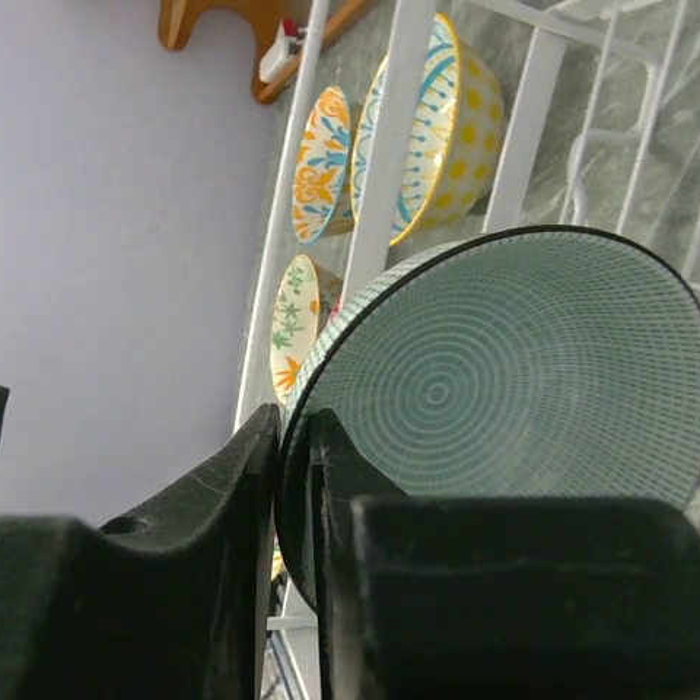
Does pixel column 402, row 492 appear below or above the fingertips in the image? below
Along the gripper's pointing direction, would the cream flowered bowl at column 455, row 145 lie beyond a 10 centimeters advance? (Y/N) Y
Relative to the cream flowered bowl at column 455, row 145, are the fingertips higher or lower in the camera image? lower
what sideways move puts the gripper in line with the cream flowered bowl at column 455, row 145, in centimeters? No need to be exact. right: 7 centimeters
